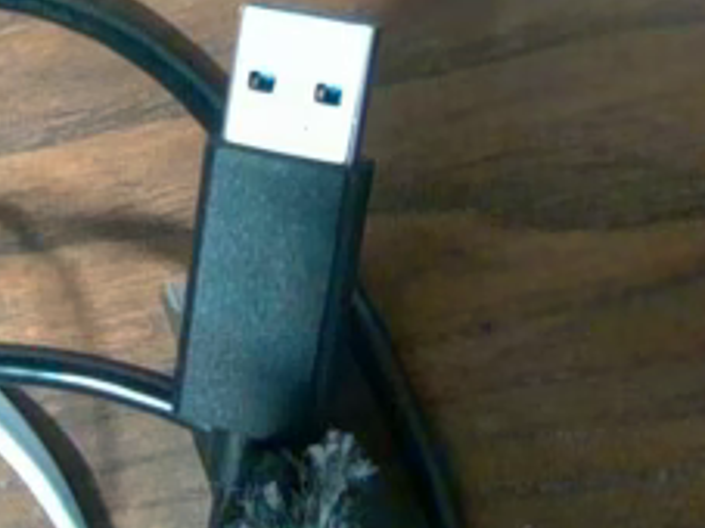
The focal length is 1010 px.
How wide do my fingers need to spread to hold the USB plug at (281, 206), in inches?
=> 0.5 in
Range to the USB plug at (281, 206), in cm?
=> 8.6 cm
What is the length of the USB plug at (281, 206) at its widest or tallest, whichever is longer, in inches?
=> 1.5 in
